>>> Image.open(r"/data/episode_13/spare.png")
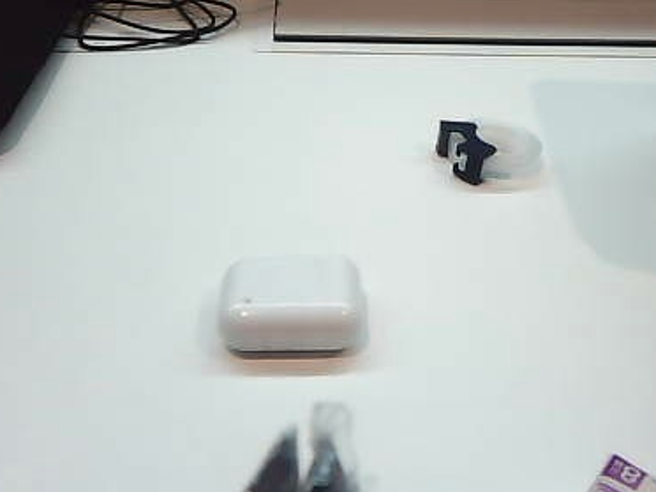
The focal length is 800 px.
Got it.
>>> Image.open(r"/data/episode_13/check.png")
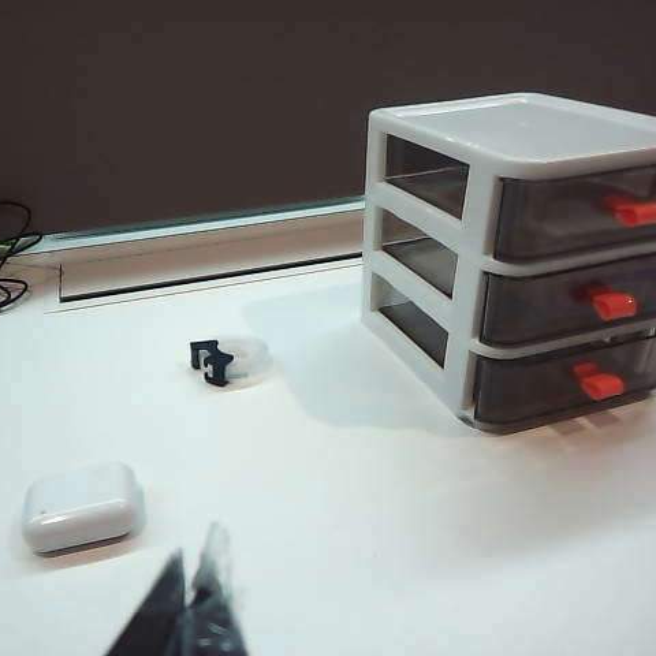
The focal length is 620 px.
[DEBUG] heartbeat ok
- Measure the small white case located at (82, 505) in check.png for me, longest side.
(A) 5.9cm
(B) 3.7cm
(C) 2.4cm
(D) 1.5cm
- A
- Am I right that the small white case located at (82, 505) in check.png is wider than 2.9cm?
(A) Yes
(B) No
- A
